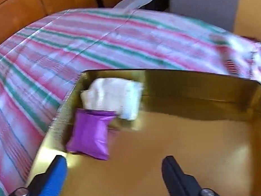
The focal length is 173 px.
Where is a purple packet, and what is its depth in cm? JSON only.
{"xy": [91, 134], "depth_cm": 21.3}
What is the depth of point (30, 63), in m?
0.420
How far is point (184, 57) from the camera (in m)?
0.302
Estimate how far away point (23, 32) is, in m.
0.616
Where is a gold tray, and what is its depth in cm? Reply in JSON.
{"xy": [142, 177], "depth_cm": 19.6}
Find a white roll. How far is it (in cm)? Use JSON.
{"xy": [115, 95], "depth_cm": 22.6}
